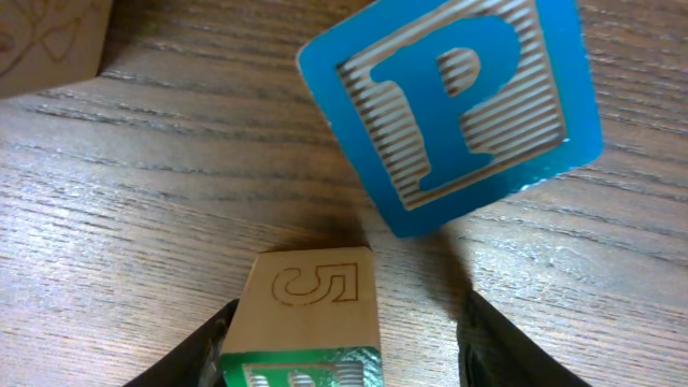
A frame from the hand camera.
the spot at pixel [141, 206] camera range - 86 mm
viewer distance to the spot at pixel [71, 291] - 99 mm
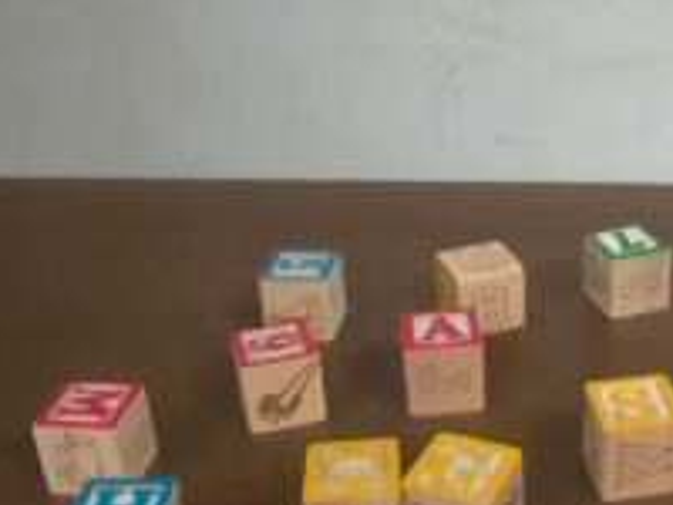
the spot at pixel [301, 439] camera range - 422 mm
viewer distance to the spot at pixel [604, 405] - 370 mm
